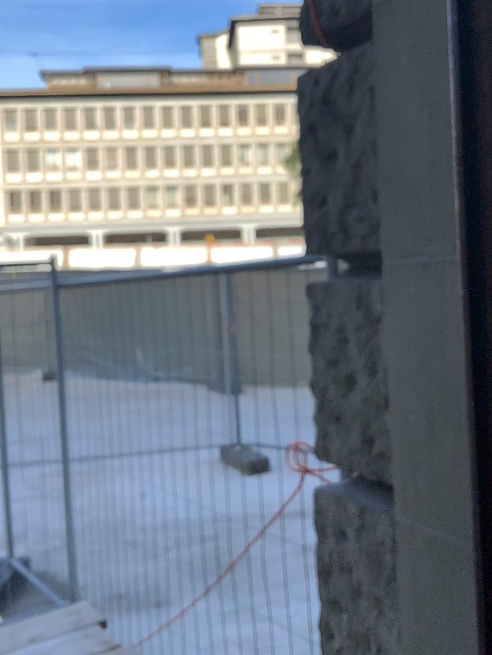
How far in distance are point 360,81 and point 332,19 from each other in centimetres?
26

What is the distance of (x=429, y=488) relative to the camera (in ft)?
4.66

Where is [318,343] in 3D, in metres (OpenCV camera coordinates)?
(0.18, 0.04, 1.83)

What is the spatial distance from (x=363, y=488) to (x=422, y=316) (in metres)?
0.49

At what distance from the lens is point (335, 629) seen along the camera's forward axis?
71.9 inches

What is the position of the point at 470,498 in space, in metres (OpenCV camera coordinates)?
(0.31, 0.23, 1.03)

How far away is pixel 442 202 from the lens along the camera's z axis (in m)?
1.31

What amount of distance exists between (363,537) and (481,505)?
28.0 inches

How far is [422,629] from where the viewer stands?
150cm

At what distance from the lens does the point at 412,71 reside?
135cm

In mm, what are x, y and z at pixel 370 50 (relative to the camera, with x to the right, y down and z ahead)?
(247, -553, 1454)

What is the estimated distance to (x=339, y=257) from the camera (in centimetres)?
171

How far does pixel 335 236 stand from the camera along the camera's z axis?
1711 mm

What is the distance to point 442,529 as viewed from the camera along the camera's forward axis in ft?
4.47

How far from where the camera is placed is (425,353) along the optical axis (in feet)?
4.58
